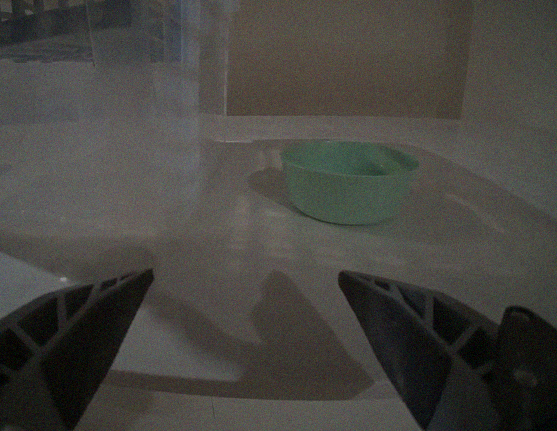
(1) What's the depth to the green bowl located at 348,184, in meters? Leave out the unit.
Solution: 0.211
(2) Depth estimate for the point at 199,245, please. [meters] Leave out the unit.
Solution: 0.208
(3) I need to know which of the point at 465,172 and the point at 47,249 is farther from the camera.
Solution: point at 465,172
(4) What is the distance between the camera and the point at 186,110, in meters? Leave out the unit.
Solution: 0.193
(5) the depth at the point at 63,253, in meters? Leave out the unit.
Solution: 0.187
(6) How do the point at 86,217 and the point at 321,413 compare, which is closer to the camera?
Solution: point at 321,413
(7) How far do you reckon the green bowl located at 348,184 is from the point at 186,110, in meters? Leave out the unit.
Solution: 0.126
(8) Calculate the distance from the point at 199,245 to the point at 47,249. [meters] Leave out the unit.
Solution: 0.115
